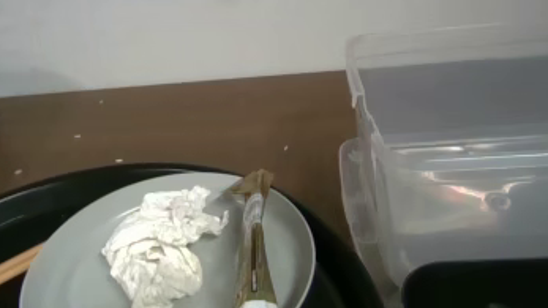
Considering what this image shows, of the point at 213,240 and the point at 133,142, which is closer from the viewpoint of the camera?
the point at 213,240

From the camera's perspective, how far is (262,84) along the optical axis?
604 mm

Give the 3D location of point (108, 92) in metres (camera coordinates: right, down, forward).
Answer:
(-0.210, -0.078, 0.630)

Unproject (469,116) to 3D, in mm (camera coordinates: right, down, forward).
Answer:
(157, -31, 429)

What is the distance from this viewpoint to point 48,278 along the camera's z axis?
329mm

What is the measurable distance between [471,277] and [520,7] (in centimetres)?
41.9

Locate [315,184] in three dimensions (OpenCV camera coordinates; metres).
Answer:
(0.033, 0.024, 0.427)

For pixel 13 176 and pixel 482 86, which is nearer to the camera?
pixel 482 86

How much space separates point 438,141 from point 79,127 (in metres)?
0.371

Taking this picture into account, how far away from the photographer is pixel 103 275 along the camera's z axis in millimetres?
342

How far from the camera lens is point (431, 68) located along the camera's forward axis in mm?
408

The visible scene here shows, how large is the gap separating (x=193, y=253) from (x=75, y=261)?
0.087 meters

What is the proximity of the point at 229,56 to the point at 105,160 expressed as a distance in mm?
212

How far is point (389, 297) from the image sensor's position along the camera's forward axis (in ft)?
1.022

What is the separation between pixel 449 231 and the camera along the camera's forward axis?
0.280 meters

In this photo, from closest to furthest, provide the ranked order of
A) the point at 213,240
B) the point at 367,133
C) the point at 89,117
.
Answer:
the point at 367,133
the point at 213,240
the point at 89,117

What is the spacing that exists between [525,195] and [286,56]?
1.303ft

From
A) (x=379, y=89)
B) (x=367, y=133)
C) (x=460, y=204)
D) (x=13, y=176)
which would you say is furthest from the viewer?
(x=13, y=176)

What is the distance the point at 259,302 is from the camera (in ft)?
0.821

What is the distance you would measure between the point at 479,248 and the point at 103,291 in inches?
9.04

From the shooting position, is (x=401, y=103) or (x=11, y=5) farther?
(x=11, y=5)

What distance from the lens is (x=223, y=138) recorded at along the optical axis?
19.88 inches

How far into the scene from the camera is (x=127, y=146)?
0.509m
